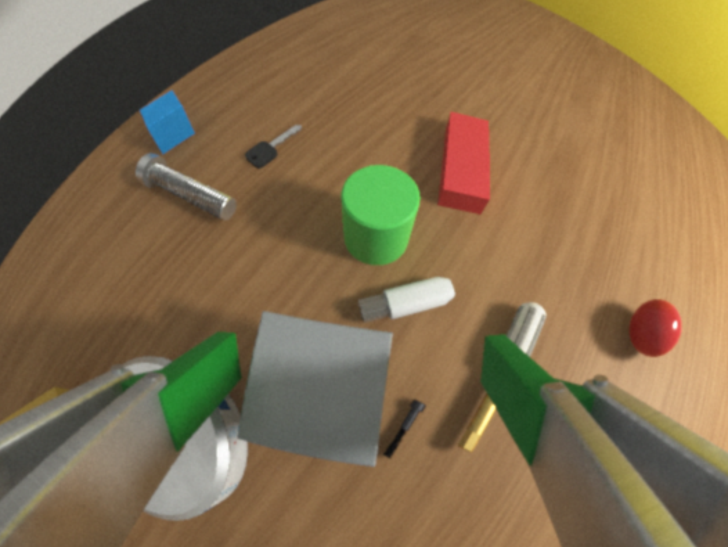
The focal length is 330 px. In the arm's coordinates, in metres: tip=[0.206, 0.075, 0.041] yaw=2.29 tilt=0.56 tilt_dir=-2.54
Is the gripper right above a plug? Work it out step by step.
Plug: at (407, 299)
Spot straight below the gripper: (357, 373)
Gap right in the picture ≈ 0.026 m
Gap up in the picture ≈ 0.039 m
Picture right, in the arm's axes = (cos(yaw), sin(yaw)) = (cos(2.29), sin(2.29)) = (-0.659, 0.752)
Picture up, in the arm's axes = (-sin(yaw), cos(yaw)) = (-0.752, -0.659)
Move = gap right × picture right + gap up × picture up = 0.026 × (-0.659, 0.752) + 0.039 × (-0.752, -0.659) = (-0.046, -0.006) m
Target = tip + move = (0.206, 0.075) + (-0.046, -0.006) = (0.160, 0.069) m
Length of the move = √((-0.046)² + (-0.006)²) = 0.046 m
Lined up (within 0.02 m)? 0.046 ≥ 0.02, so no
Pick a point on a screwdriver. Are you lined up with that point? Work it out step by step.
Screwdriver: at (526, 339)
Spot straight below the gripper: (357, 373)
Gap right in the picture ≈ 0.091 m
Gap up in the picture ≈ 0.013 m
Picture right, in the arm's axes = (cos(yaw), sin(yaw)) = (cos(2.29), sin(2.29)) = (-0.659, 0.752)
Picture up, in the arm's axes = (-sin(yaw), cos(yaw)) = (-0.752, -0.659)
Move = gap right × picture right + gap up × picture up = 0.091 × (-0.659, 0.752) + 0.013 × (-0.752, -0.659) = (-0.070, 0.060) m
Target = tip + move = (0.206, 0.075) + (-0.070, 0.060) = (0.136, 0.135) m
Length of the move = √((-0.070)² + 0.060²) = 0.092 m
Lined up (within 0.02 m)? 0.092 ≥ 0.02, so no
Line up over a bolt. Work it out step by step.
Bolt: at (404, 427)
Spot straight below the gripper: (357, 373)
Gap right in the picture ≈ 0.025 m
Gap up in the picture ≈ -0.030 m
Picture right, in the arm's axes = (cos(yaw), sin(yaw)) = (cos(2.29), sin(2.29)) = (-0.659, 0.752)
Picture up, in the arm's axes = (-sin(yaw), cos(yaw)) = (-0.752, -0.659)
Move = gap right × picture right + gap up × picture up = 0.025 × (-0.659, 0.752) + (-0.030) × (-0.752, -0.659) = (0.006, 0.039) m
Target = tip + move = (0.206, 0.075) + (0.006, 0.039) = (0.212, 0.114) m
Length of the move = √(0.006² + 0.039²) = 0.039 m
Lined up before the move (within 0.02 m)? 0.039 ≥ 0.02, so no
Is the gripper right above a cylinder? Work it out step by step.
Cylinder: at (378, 213)
Spot straight below the gripper: (357, 373)
Gap right in the picture ≈ 0.008 m
Gap up in the picture ≈ 0.070 m
Picture right, in the arm's axes = (cos(yaw), sin(yaw)) = (cos(2.29), sin(2.29)) = (-0.659, 0.752)
Picture up, in the arm's axes = (-sin(yaw), cos(yaw)) = (-0.752, -0.659)
Move = gap right × picture right + gap up × picture up = 0.008 × (-0.659, 0.752) + 0.070 × (-0.752, -0.659) = (-0.058, -0.040) m
Target = tip + move = (0.206, 0.075) + (-0.058, -0.040) = (0.148, 0.035) m
Length of the move = √((-0.058)² + (-0.040)²) = 0.070 m
Lined up (within 0.02 m)? 0.070 ≥ 0.02, so no
